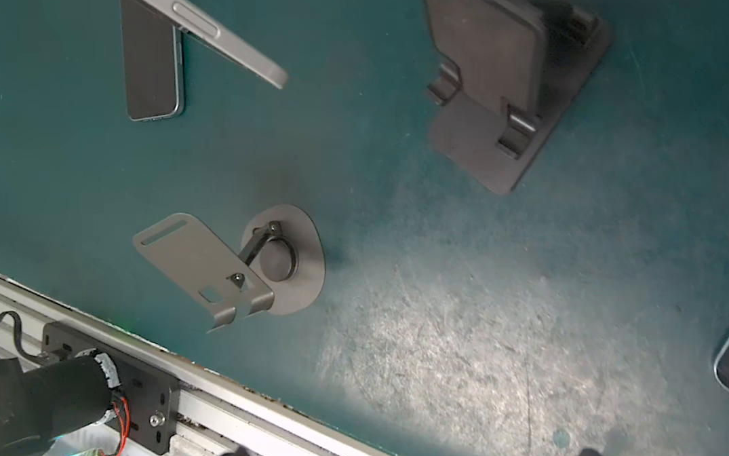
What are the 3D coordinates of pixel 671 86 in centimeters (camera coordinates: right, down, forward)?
(17.6, -7.6, 24.4)

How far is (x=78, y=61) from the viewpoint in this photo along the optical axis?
507mm

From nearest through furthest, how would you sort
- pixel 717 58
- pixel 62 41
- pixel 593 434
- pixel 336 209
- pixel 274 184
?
pixel 717 58
pixel 593 434
pixel 336 209
pixel 274 184
pixel 62 41

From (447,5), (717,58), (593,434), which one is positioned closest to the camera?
(447,5)

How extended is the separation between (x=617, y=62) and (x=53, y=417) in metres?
0.507

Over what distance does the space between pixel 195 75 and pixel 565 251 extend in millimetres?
345

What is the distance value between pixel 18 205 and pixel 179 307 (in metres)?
0.274

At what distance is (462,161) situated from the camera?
0.300 meters

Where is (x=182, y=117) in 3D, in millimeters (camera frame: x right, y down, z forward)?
(-164, -96, 436)

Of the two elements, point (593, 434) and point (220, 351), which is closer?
point (593, 434)

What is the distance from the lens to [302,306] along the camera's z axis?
37.8 centimetres

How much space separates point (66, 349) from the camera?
1.705ft

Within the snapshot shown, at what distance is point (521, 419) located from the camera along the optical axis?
29.5 centimetres

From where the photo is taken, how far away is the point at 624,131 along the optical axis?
25.7 cm

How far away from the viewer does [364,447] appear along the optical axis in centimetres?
36.0

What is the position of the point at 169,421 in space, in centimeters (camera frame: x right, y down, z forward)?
(-17.7, 16.6, 44.7)

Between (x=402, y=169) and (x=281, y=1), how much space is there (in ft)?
0.559

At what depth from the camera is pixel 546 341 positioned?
28.5 cm

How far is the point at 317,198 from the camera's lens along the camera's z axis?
1.203ft

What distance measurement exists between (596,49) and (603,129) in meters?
0.045

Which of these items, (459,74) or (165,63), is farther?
(165,63)

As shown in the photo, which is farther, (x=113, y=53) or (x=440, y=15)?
(x=113, y=53)

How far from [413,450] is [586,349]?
143mm
